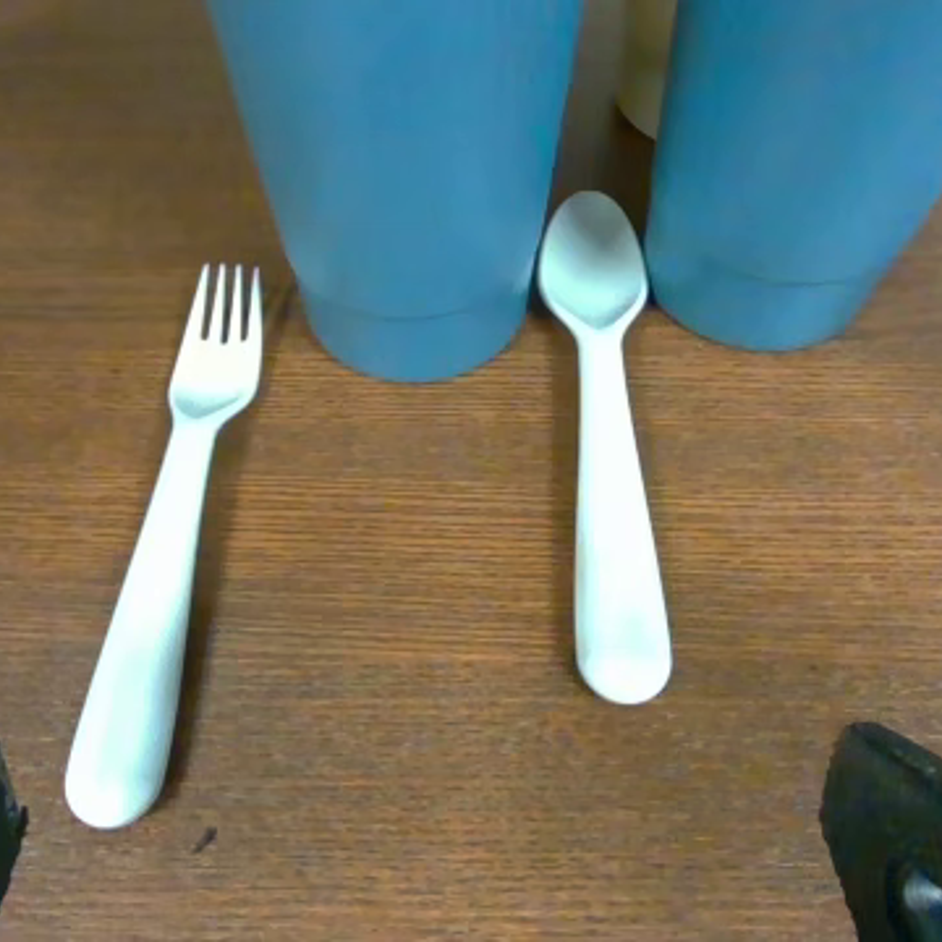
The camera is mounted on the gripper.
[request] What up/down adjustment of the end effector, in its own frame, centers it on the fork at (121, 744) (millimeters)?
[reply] down: 65 mm
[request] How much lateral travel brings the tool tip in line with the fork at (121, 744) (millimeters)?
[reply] left: 68 mm
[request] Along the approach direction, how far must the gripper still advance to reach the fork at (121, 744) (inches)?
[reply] 2.8 in
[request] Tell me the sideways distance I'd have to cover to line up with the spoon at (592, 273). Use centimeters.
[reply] right: 5.0 cm
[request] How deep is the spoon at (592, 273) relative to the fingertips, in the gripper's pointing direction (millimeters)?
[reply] 188 mm
